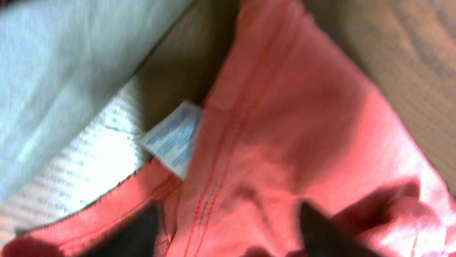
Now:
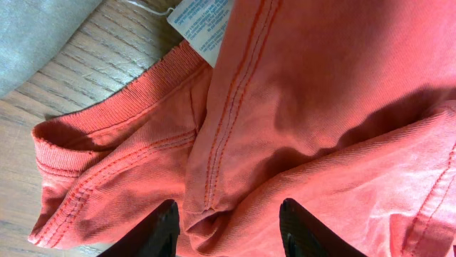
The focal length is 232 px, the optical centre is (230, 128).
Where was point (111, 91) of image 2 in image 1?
[85, 204]
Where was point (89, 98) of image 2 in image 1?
[63, 211]
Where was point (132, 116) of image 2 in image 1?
[106, 225]
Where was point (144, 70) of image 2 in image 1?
[117, 184]
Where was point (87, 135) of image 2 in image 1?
[59, 246]
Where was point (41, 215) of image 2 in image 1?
out of view
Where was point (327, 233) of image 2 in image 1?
on the gripper
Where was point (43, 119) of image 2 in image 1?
[15, 234]
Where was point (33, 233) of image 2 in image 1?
out of view
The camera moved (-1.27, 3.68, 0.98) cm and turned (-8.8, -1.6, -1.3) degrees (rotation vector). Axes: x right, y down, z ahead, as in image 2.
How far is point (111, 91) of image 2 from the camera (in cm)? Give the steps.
Match in image 1: (85, 204)
Lens distortion: small
Without the rotation = (85, 204) rotated by (8.8, 1.6, 1.3) degrees = (98, 162)
Disparity in y = 162 − 91 = 71 px
Pixels from centre = 162 − 128 = 34 px
Depth = (focal length × move down − pixels from centre × move ahead) / disparity = (232 × 3.68 − 34 × 0.98) / 71 = (853.76 − 33.32) / 71 = 820.44 / 71 = 11.6 cm
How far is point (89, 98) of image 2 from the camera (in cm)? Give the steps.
Match in image 1: (63, 211)
Lens distortion: small
Without the rotation = (63, 211) rotated by (8.8, 1.6, 1.3) degrees = (78, 168)
Disparity in y = 168 − 98 = 70 px
Pixels from centre = 168 − 128 = 40 px
Depth = (focal length × move down − pixels from centre × move ahead) / disparity = (232 × 3.68 − 40 × 0.98) / 70 = (853.76 − 39.2) / 70 = 814.56 / 70 = 11.6 cm
